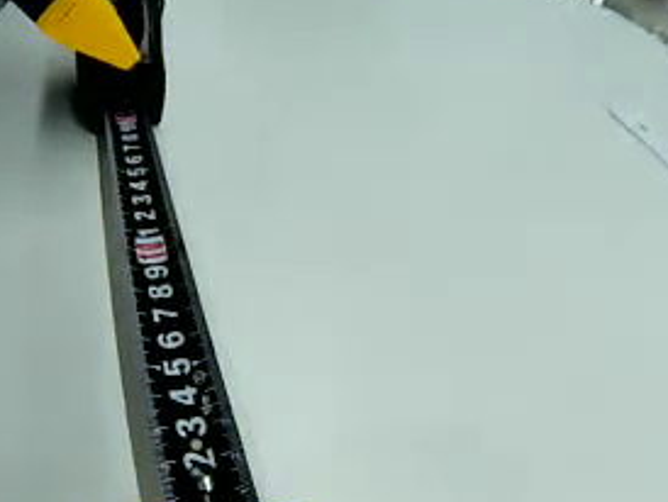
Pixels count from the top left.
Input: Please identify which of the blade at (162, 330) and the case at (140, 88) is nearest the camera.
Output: blade
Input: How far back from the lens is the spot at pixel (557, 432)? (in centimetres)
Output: 16.6
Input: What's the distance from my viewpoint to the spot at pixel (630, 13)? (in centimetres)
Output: 401.9
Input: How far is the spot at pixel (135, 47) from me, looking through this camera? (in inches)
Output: 8.8
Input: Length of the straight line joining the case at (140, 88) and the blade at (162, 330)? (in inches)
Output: 5.7
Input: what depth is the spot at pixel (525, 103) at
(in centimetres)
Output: 35.6
